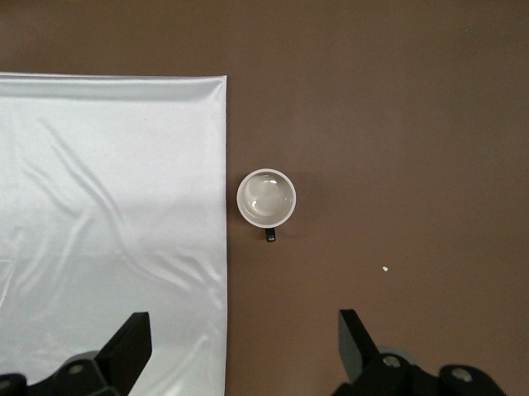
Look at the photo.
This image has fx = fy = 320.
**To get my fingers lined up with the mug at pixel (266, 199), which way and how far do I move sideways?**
Right by 1.5 centimeters

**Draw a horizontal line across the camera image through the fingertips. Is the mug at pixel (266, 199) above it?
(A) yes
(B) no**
(A)

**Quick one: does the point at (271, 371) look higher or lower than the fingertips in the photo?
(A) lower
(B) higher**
(A)

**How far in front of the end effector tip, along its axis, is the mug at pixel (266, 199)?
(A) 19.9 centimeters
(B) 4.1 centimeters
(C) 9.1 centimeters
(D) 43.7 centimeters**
(D)

